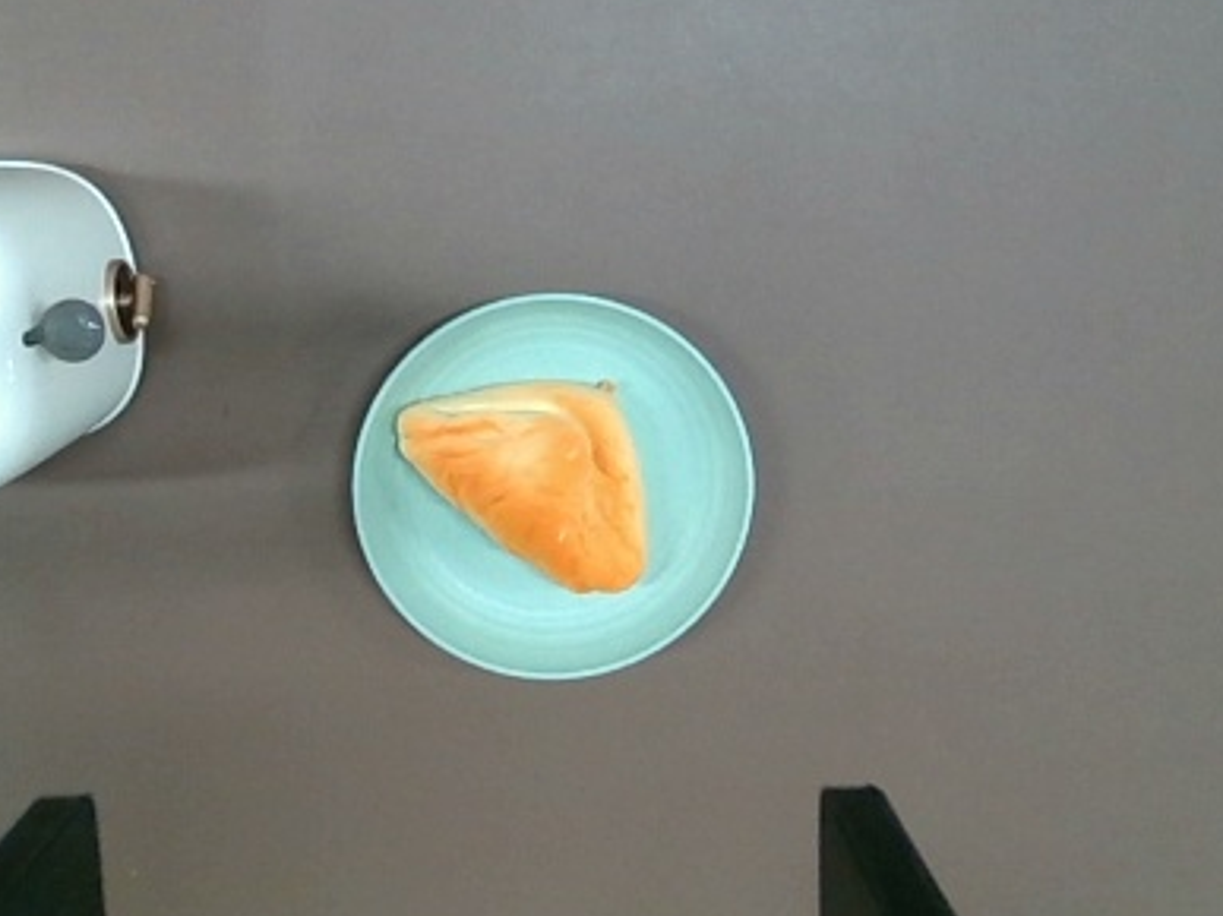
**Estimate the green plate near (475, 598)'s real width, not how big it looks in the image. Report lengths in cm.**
20.0cm.

